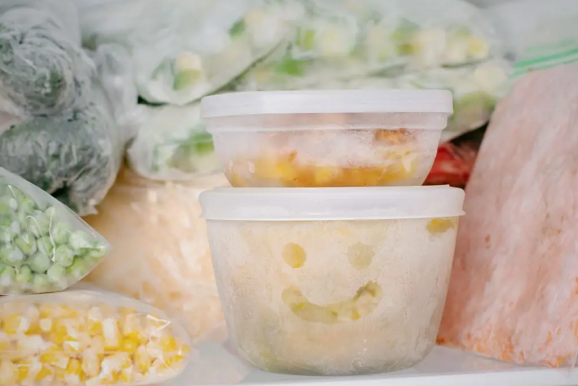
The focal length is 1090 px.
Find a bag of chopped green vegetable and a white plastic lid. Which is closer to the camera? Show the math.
Bag of chopped green vegetable: at (173, 145), depth ≈ 57.2 cm
White plastic lid: at (330, 202), depth ≈ 49.6 cm
Comparison: 49.6 < 57.2
Answer: white plastic lid
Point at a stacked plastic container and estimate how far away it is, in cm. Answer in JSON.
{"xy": [330, 227], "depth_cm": 49.9}
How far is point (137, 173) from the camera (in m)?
0.585
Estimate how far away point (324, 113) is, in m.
0.507
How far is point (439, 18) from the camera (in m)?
0.607
